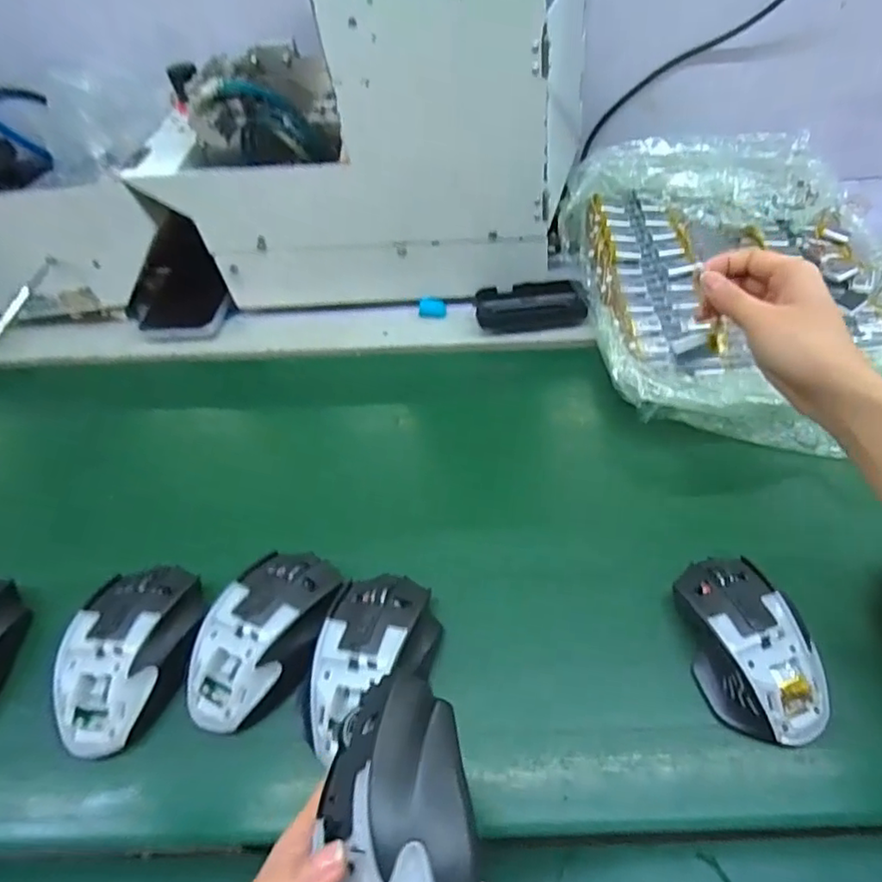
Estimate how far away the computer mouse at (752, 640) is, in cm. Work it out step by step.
Edge pixels: (721, 557), (783, 747)
Actual size ≈ 12.4 cm
Size in the image = √((783 - 721)² + (747 - 557)²) = 200 px
Focal length ≈ 600 px
Distance = focal length · actual size / size in the image = 600 · 12.4 / 200 = 37.2 cm
